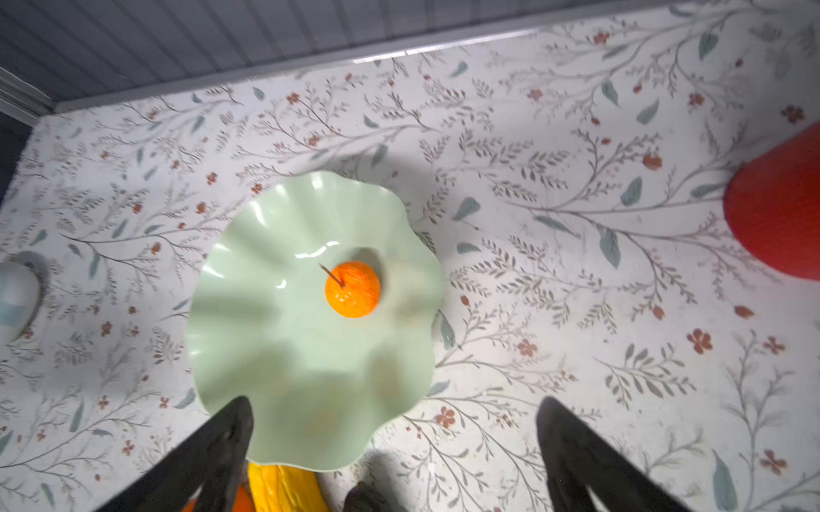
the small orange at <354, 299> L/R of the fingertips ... left
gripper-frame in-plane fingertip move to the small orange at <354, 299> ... left: 3 cm, then down: 6 cm
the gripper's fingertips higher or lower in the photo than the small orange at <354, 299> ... lower
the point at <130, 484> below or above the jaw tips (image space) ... below
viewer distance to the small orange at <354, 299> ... 25 cm
